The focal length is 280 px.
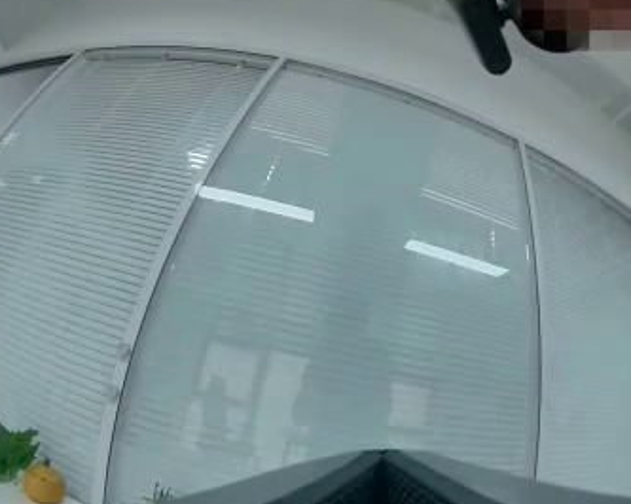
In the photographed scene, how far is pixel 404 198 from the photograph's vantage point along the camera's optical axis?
87.5 cm

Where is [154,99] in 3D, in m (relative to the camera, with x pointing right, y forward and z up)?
(-0.623, 1.030, 0.589)

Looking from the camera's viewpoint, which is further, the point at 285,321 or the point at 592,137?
the point at 592,137

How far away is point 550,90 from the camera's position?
145.2 centimetres

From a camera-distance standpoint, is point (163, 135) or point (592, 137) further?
point (592, 137)

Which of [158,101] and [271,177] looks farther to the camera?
[158,101]

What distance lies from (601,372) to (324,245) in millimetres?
1055

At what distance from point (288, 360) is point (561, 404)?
82.6 cm

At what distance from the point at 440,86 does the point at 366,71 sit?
357 mm

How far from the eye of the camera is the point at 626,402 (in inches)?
22.45

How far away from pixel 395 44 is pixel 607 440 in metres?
2.00

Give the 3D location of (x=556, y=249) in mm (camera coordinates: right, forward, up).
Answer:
(892, 848, 46)

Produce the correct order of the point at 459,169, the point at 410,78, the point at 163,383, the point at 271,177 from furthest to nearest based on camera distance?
the point at 410,78, the point at 459,169, the point at 271,177, the point at 163,383

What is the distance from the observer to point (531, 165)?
105.3 cm

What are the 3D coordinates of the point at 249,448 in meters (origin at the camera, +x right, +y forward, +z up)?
(-0.160, 0.530, -0.411)

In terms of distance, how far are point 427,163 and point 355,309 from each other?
1.997 ft

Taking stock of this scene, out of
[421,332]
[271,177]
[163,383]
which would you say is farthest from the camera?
[271,177]

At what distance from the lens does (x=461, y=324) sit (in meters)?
0.69

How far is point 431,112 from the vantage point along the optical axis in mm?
1113

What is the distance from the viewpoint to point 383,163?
93.8cm

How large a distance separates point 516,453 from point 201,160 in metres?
1.25

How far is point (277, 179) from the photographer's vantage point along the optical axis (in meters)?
0.87

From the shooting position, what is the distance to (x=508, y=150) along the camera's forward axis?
1067 millimetres
